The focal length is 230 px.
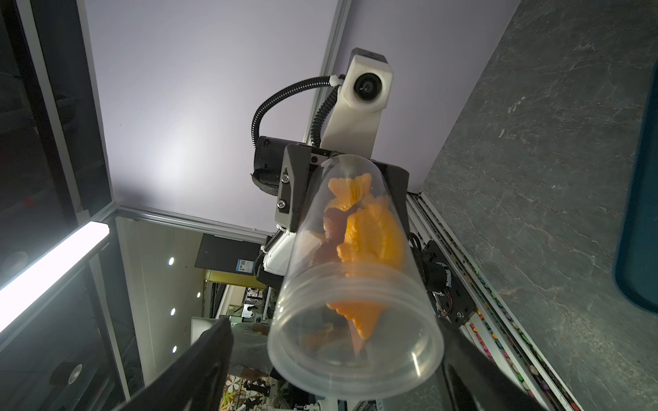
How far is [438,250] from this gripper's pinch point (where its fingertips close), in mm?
570

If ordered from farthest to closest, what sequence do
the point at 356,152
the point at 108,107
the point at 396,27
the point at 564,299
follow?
the point at 108,107 → the point at 396,27 → the point at 564,299 → the point at 356,152

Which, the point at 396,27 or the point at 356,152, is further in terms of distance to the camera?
the point at 396,27

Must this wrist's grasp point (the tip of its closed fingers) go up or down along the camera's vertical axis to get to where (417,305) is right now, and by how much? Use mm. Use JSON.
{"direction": "up", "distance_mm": 18}

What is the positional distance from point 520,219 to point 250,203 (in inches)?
27.18

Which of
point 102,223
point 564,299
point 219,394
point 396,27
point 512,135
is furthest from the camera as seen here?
point 102,223

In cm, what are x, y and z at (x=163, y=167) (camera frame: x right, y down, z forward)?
(-49.1, -8.9, 67.8)

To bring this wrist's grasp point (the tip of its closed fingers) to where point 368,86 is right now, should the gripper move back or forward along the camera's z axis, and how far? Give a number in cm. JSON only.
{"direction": "forward", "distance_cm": 6.7}

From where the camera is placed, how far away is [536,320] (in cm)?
36.2

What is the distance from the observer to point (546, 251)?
36.6 centimetres

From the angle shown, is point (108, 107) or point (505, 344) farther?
point (108, 107)

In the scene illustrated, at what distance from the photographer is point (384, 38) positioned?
0.56 m

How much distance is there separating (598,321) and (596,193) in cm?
15.9

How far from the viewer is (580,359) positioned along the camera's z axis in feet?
1.00

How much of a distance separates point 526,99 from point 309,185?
0.52 meters

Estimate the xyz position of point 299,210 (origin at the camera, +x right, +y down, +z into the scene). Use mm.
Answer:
(-22, 7, 159)

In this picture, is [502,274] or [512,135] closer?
[502,274]

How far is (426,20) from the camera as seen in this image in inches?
21.45

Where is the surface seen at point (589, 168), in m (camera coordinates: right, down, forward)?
(0.378, -0.042, 0.336)

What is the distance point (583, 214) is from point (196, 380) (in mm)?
484

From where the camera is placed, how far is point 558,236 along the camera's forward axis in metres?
0.36

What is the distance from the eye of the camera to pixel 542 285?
0.36 metres

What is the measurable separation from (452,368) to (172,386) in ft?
0.28

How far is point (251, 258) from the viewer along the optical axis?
936 mm

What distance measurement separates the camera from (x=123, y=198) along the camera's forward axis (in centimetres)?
71.9

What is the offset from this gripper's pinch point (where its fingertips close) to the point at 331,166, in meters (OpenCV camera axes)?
(0.000, -0.073, 0.072)

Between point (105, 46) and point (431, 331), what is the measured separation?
80.8 cm
